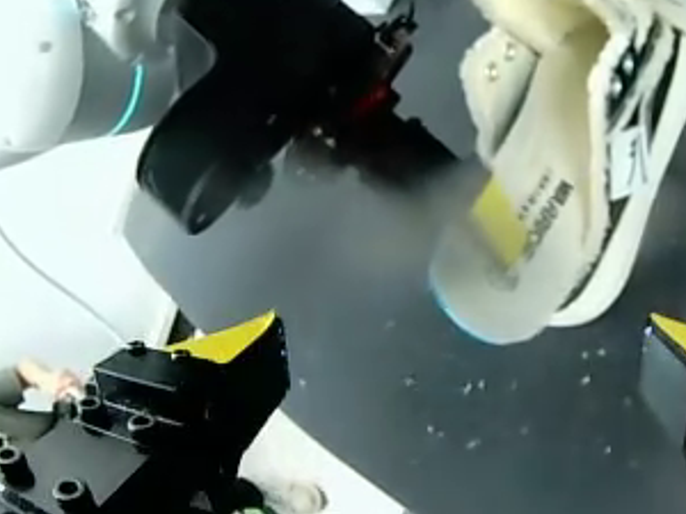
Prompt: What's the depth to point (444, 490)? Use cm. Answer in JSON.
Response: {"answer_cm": 29}

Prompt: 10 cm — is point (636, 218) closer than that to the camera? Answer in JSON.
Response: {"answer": false}

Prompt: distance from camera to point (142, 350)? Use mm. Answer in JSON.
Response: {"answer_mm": 90}

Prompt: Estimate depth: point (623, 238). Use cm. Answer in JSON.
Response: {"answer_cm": 22}

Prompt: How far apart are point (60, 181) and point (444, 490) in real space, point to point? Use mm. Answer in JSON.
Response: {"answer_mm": 1546}

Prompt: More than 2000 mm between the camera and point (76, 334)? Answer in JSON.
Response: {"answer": false}

